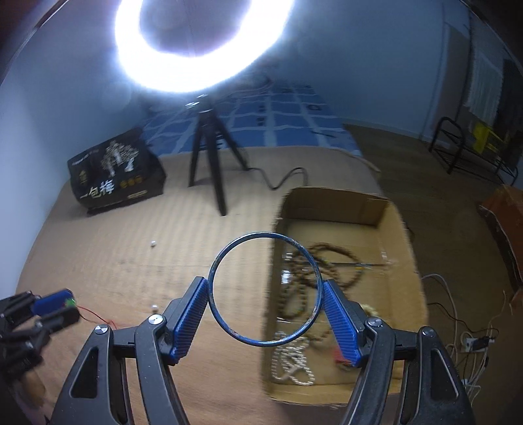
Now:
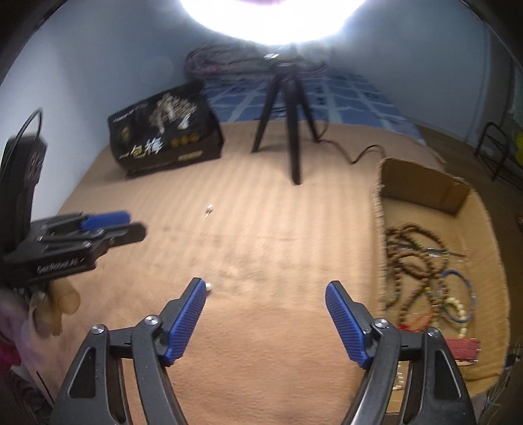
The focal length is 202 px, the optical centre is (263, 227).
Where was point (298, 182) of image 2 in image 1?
[224, 213]
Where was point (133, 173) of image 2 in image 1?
[93, 210]
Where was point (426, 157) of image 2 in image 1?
[357, 169]
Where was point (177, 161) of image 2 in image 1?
[127, 199]
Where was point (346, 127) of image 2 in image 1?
[277, 150]
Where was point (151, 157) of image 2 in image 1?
[106, 196]
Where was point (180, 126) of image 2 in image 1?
[127, 169]
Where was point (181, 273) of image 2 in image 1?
[136, 298]
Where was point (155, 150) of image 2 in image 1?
[109, 191]
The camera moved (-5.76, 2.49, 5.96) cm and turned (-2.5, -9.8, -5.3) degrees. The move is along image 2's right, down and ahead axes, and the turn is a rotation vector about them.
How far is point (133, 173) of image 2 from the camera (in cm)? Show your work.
In image 1: (93, 210)
Lens distortion: too large to triangulate
Depth ≈ 37.9 cm
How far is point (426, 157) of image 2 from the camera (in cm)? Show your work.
In image 1: (357, 169)
Lens distortion: too large to triangulate
Depth ≈ 31.3 cm
